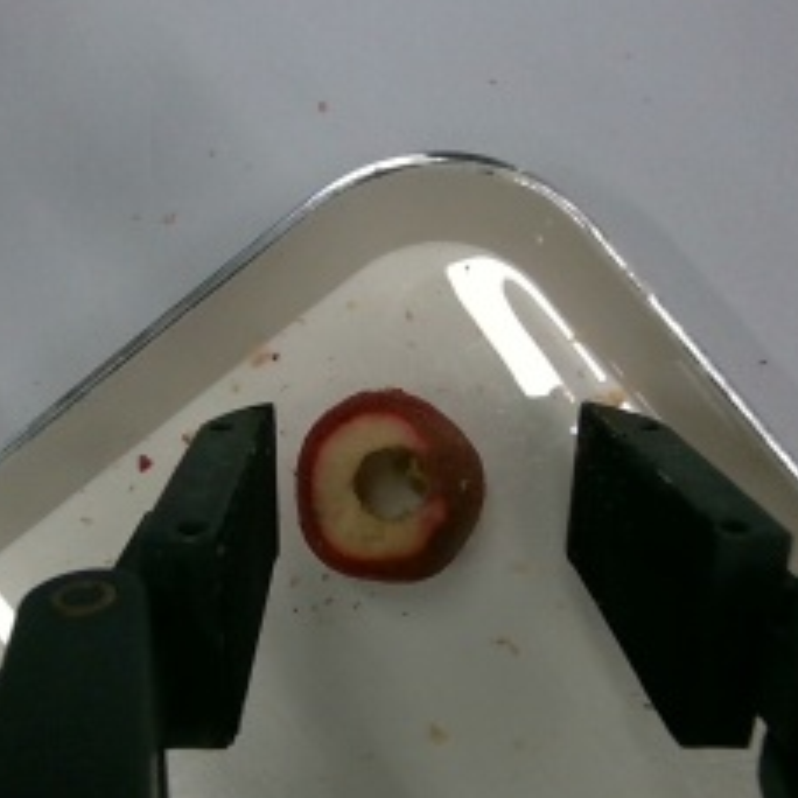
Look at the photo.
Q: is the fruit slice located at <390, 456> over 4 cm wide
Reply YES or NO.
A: NO.
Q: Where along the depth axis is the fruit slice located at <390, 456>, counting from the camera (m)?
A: 0.112
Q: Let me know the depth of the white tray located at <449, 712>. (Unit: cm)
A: 12.3
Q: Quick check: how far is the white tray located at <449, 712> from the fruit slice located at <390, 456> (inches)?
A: 1.8
